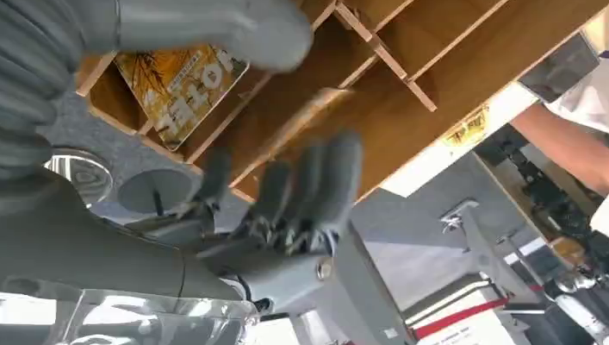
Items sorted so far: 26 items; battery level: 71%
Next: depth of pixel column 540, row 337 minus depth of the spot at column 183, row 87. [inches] Something like 190.5 in.
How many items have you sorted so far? I have sorted 26 items so far.
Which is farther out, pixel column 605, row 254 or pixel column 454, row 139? Looks like pixel column 605, row 254.
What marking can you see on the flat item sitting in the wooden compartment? Large pale lettering
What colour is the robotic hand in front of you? Dark grey
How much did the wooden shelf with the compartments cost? I can't tell the shelf's price from this photo.
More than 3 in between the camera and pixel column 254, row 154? yes
